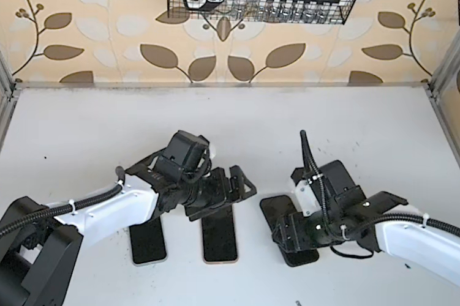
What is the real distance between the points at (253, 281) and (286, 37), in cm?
60.3
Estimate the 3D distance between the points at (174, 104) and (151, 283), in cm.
49.8
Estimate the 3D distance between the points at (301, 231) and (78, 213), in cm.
42.3
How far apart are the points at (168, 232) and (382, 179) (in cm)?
50.4
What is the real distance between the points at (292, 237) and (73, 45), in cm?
73.6
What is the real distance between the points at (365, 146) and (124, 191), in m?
0.712
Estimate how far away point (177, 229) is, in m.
0.952
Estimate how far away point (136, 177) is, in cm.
67.1
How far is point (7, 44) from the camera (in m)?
1.170
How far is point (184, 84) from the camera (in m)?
1.256
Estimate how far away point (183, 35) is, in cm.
113.5
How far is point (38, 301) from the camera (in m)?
0.466
